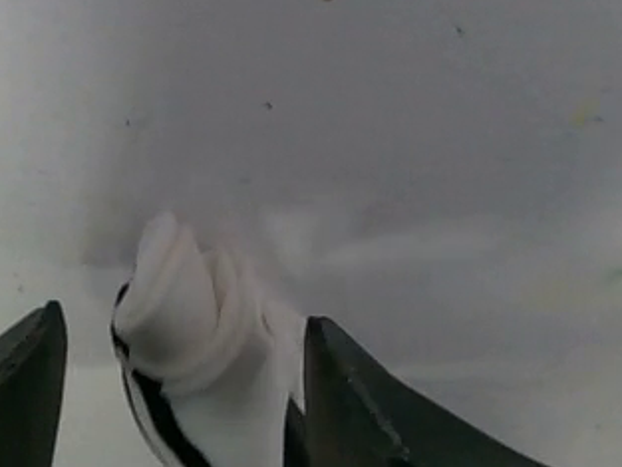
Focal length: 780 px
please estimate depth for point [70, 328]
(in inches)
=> It's roughly 6.7 in from the lens.
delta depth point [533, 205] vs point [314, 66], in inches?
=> 1.3 in behind.
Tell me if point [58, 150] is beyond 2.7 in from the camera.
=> yes
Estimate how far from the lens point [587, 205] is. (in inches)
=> Somewhere near 6.7 in.
